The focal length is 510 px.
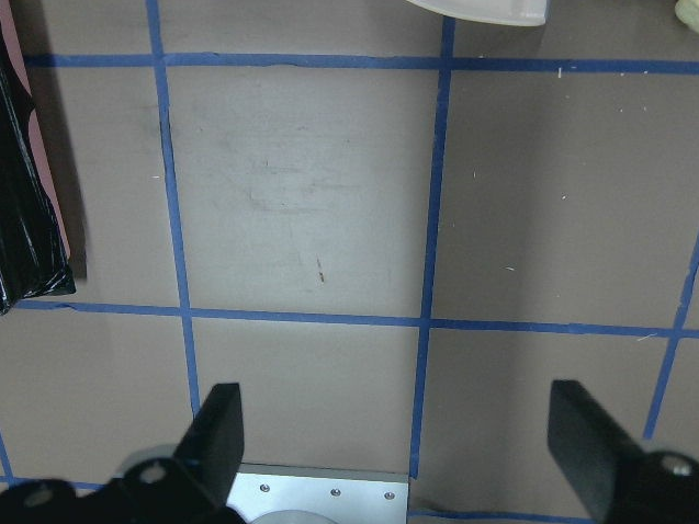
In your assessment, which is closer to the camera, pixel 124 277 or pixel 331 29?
pixel 331 29

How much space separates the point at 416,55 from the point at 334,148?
0.101 metres

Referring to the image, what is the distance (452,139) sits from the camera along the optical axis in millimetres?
435

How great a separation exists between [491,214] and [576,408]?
1.140 ft

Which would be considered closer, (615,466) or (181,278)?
(615,466)

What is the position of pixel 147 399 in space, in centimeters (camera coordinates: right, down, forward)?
(-21.8, 14.9, 55.9)

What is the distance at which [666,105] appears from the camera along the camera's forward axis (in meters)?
0.413

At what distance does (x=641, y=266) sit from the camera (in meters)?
0.463

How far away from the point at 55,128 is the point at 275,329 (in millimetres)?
270

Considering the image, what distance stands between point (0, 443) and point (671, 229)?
745 millimetres

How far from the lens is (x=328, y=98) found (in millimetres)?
430

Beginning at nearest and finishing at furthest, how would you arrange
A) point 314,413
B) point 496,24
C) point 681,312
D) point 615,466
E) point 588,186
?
point 615,466
point 496,24
point 588,186
point 681,312
point 314,413

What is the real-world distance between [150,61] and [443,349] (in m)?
0.372

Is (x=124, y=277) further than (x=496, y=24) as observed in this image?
Yes

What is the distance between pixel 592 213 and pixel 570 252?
0.131 ft

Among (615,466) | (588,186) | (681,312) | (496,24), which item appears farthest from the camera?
(681,312)

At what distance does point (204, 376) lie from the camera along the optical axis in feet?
1.779

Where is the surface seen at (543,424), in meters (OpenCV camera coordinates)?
(0.203, 0.171, 0.533)

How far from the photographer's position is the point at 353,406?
0.542m

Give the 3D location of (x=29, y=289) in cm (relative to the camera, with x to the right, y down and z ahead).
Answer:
(-27.0, 2.4, 43.6)

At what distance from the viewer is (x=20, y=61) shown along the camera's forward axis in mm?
419

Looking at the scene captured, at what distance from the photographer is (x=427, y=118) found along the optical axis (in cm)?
43.0

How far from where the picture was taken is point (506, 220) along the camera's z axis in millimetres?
457
